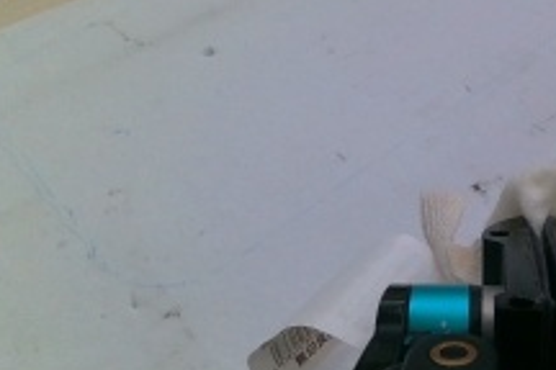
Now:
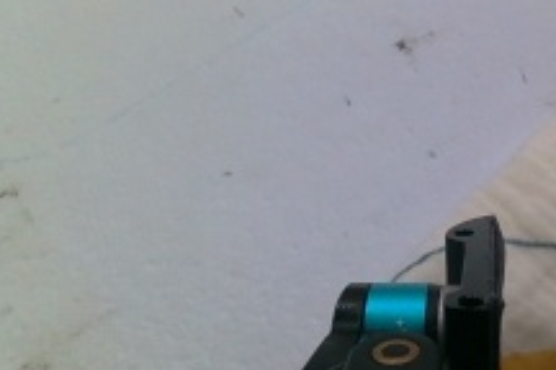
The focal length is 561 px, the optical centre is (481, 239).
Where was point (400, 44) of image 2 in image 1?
[475, 187]
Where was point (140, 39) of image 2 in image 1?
[264, 180]
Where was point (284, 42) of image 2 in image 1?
[381, 183]
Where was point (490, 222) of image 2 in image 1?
on the gripper
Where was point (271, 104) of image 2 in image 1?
[376, 238]
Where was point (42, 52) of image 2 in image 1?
[186, 191]
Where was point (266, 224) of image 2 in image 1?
hidden
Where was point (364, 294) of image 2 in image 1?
on the gripper
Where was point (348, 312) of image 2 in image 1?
on the gripper
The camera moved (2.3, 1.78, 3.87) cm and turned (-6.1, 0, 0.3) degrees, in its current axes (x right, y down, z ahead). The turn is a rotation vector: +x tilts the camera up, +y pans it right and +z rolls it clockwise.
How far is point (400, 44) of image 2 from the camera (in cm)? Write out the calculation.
Match in image 1: (475, 187)
Lens distortion: small
With the camera's turn undone = (475, 187) rotated by (6.1, 0, -0.3) degrees = (474, 126)
Parallax in y = 126 − 44 = 82 px
Pixels from centre = 126 − 239 = -113 px
Depth = (focal length × move down − pixels from centre × move ahead) / parallax = (561 × 1.78 − (-113) × 3.87) / 82 = (998.58 − (-437.31)) / 82 = 1435.89 / 82 = 17.5 cm
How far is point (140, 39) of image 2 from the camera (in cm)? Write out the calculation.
Match in image 1: (264, 180)
Lens distortion: small
With the camera's turn undone = (264, 180) rotated by (6.1, 0, -0.3) degrees = (260, 120)
Parallax in x = 260 − 140 = 120 px
Pixels from centre = 260 − 481 = -221 px
Depth = (focal length × move right − pixels from centre × move ahead) / parallax = (561 × 2.3 − (-221) × 3.87) / 120 = (1290.3 − (-855.27)) / 120 = 2145.57 / 120 = 17.9 cm
